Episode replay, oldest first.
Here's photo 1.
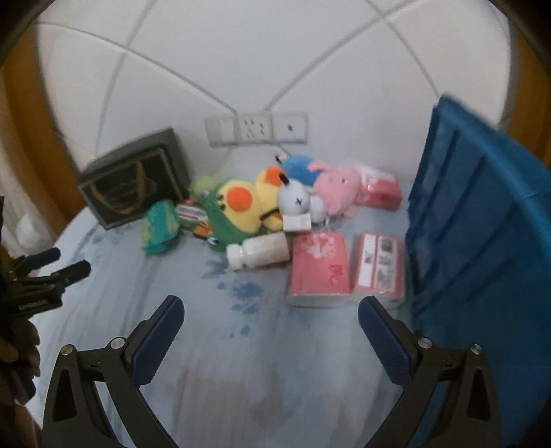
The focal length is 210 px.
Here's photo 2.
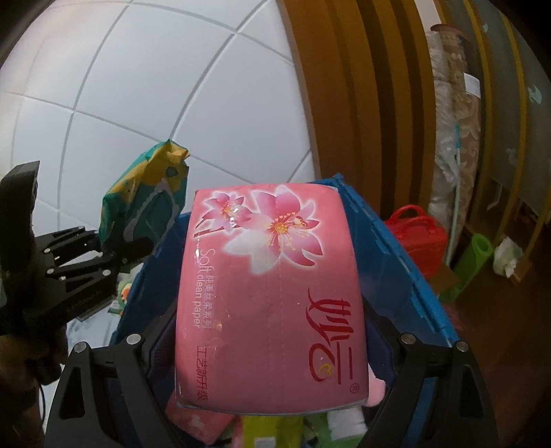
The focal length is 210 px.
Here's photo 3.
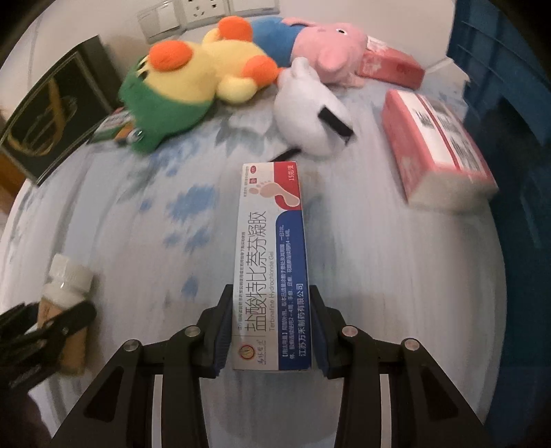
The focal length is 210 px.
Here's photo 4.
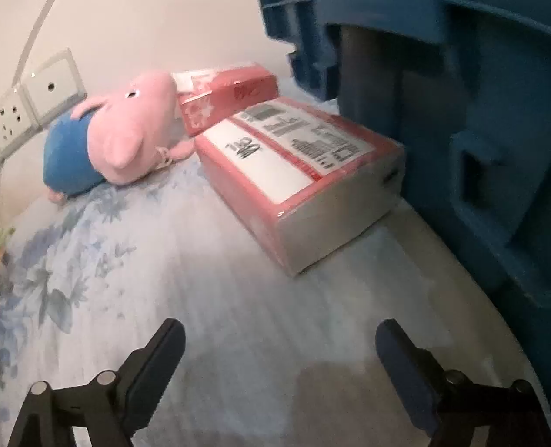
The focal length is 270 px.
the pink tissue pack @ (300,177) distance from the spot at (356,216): 0.04 meters.
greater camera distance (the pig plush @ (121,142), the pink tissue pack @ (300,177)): The pig plush.
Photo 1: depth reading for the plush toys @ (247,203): 0.36 meters.
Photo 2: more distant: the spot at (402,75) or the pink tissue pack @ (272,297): The spot at (402,75).
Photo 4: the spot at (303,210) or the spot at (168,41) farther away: The spot at (168,41).
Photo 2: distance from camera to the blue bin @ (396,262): 0.24 meters.
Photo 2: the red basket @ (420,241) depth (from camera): 0.59 meters.
